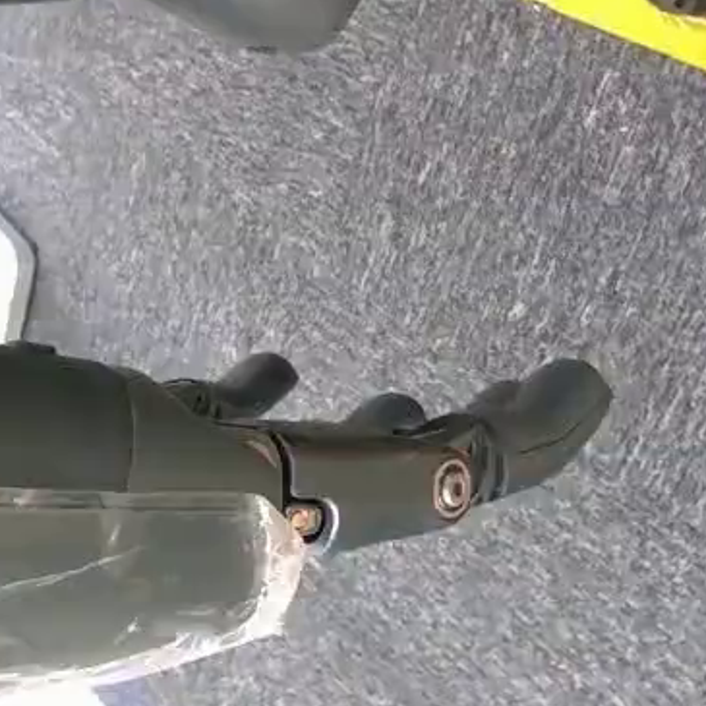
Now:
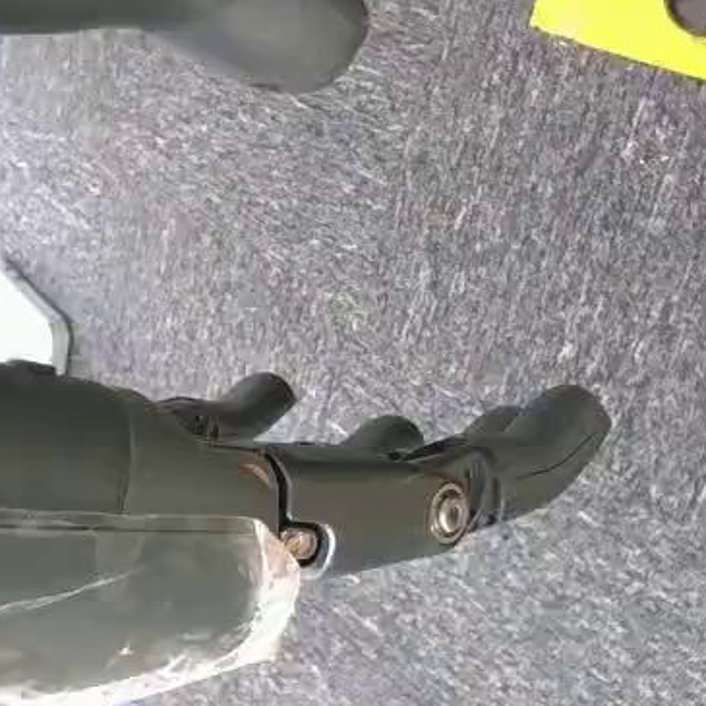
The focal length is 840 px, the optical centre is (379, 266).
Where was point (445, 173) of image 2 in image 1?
[413, 127]
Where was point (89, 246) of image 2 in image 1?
[59, 174]
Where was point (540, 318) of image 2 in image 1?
[494, 276]
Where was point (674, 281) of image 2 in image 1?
[623, 250]
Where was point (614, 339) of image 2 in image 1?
[562, 302]
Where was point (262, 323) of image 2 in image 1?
[225, 263]
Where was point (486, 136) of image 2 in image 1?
[455, 94]
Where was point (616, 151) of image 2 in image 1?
[578, 119]
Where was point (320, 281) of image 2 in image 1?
[285, 225]
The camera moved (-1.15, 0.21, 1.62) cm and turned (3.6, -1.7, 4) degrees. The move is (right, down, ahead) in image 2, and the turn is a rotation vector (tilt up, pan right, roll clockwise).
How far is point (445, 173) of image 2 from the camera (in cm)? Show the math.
Match in image 1: (413, 127)
Lens distortion: small
With the camera's turn undone = (413, 127) rotated by (-3.6, 1.7, -4) degrees = (430, 178)
Shift in x = 430 - 445 = -15 px
Pixels from centre = 430 - 379 = 51 px
Depth = (focal length * move right - pixels from centre * move ahead) / shift = (840 * (-1.15) - 51 * 1.62) / (-15) = (-966 - 82.62) / (-15) = -1048.62 / (-15) = 69.9 cm
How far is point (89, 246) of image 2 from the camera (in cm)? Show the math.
Match in image 1: (59, 174)
Lens distortion: small
With the camera's turn undone = (59, 174) rotated by (-3.6, 1.7, -4) degrees = (85, 249)
Shift in x = 85 - 89 = -4 px, too small to triangulate
Depth by eye: about 103.5 cm
